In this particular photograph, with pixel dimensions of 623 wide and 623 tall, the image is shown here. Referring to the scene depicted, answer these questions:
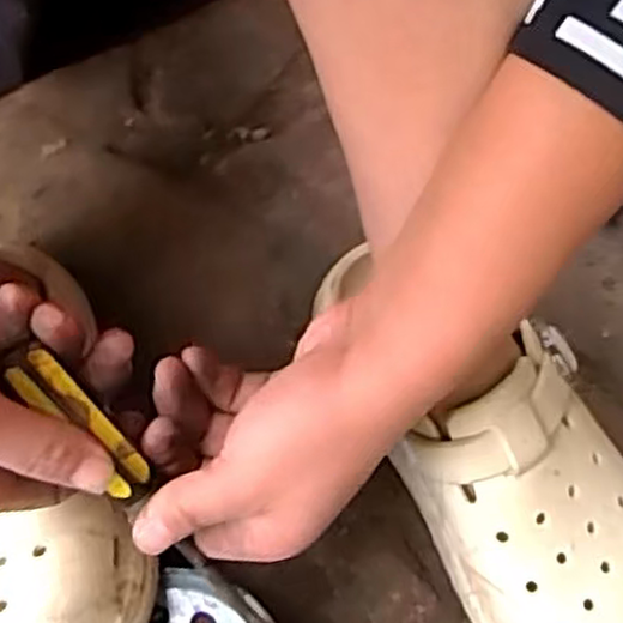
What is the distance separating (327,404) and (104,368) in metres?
0.090

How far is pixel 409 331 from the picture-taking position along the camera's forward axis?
0.280 meters

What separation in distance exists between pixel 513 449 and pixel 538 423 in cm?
1.7

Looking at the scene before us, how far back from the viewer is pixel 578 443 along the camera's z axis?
1.310 ft

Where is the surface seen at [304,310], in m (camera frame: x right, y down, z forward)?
(-0.003, 0.000, 0.495)

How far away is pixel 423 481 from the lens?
421 mm

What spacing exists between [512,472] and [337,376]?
13.0cm

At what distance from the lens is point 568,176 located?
10.26 inches

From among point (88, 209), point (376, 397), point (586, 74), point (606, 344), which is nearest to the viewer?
point (586, 74)

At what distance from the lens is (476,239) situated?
27.0 centimetres

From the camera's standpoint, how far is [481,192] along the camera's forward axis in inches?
10.59

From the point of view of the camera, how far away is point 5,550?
356 mm

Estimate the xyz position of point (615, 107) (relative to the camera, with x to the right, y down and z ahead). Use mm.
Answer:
(88, -59, 254)

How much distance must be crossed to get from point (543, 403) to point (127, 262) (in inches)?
10.09

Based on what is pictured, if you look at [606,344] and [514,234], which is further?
[606,344]

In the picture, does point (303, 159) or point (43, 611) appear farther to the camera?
point (303, 159)

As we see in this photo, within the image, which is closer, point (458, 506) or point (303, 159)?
point (458, 506)

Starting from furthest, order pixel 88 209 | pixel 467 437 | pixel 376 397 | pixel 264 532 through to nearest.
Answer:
pixel 88 209
pixel 467 437
pixel 264 532
pixel 376 397

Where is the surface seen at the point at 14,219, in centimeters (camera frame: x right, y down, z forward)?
(-17.3, -5.3, 53.6)

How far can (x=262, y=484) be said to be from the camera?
29.2 cm

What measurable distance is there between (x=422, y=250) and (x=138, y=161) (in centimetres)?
30.3

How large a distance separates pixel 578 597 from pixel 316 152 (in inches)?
11.55

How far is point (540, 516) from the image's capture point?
1.261 feet
